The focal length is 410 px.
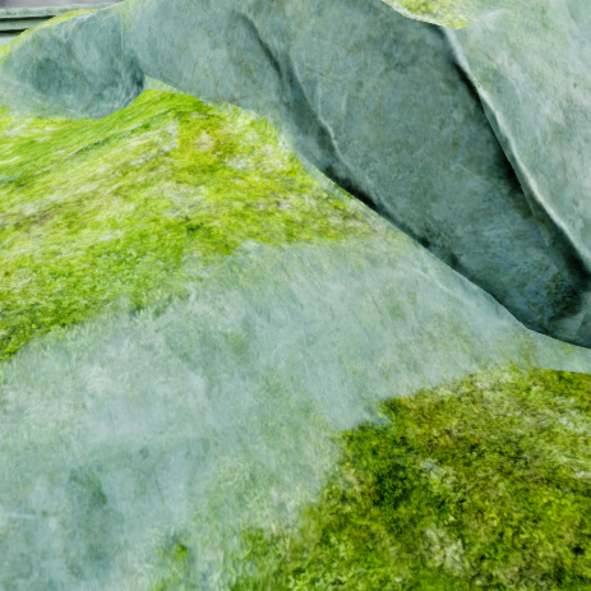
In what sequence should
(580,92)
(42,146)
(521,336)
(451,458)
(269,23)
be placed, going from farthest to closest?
(42,146) > (269,23) > (521,336) > (580,92) > (451,458)

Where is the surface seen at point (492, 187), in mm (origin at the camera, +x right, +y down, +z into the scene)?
(640, -365, 1373)

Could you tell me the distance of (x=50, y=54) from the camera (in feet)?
11.1

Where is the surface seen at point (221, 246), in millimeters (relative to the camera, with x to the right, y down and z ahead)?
(-246, -163, 1309)

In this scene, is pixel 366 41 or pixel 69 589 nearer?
pixel 69 589

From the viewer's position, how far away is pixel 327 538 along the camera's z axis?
1.10m

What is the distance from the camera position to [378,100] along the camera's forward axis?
152 centimetres

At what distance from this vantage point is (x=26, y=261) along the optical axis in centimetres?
126

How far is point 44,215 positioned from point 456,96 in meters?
1.57

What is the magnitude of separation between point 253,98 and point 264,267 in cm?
131

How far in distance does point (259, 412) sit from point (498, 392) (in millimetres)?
872

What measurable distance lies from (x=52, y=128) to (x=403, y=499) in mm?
3751

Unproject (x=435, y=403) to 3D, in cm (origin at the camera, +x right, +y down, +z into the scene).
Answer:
(46, 35, 146)

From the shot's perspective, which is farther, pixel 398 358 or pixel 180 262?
pixel 398 358

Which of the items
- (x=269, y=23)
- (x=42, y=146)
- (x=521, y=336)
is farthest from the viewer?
(x=42, y=146)

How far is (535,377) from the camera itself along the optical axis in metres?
1.58

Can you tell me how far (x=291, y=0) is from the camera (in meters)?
1.73

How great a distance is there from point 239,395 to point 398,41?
1306mm

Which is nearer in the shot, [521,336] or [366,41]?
[366,41]

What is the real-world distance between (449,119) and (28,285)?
144cm

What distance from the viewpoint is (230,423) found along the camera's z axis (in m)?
1.12

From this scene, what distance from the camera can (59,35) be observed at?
3304mm

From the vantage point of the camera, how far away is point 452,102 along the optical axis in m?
1.34
